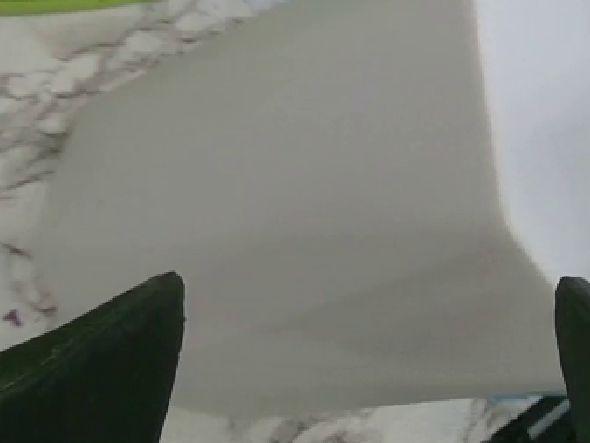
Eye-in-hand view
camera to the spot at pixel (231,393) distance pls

32.9 cm.

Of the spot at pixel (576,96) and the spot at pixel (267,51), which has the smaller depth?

The spot at pixel (576,96).

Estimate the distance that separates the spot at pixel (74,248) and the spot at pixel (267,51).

16.1 cm.

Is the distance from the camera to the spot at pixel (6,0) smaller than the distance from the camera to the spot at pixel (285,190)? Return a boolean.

False

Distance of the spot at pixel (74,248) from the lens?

34.5 cm.

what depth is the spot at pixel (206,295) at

27.0 cm.

